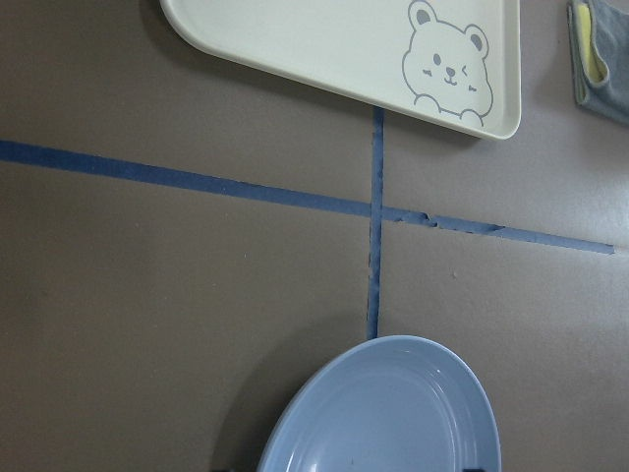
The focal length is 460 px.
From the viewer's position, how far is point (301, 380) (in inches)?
11.32

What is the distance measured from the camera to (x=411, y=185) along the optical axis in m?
0.348

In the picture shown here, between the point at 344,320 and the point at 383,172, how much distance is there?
111mm

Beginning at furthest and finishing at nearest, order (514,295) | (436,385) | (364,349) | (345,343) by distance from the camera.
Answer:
(514,295), (436,385), (345,343), (364,349)

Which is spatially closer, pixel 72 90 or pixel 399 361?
pixel 72 90

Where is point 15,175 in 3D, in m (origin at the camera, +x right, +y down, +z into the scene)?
(-0.143, -0.030, 0.218)

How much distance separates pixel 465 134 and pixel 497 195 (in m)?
0.062

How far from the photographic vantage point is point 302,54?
30.3 centimetres

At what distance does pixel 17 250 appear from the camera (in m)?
0.216

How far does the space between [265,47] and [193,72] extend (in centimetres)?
5.2

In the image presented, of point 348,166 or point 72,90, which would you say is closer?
point 72,90

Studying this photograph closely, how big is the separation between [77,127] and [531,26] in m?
0.423

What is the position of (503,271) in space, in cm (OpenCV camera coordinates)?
(16.3, 2.9, 39.6)

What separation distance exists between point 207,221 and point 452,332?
0.211 m

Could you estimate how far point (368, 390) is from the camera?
1.008 feet

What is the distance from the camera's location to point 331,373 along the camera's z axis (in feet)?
0.896

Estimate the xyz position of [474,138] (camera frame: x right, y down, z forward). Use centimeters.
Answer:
(13.6, -8.6, 39.0)

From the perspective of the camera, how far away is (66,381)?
22.2 centimetres

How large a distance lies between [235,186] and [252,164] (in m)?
0.018

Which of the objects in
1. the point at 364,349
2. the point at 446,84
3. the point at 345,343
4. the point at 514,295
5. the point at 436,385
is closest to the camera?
the point at 364,349

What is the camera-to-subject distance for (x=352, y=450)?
0.298 metres

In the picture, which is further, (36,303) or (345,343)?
(345,343)

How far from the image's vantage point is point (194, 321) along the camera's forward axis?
0.840 ft
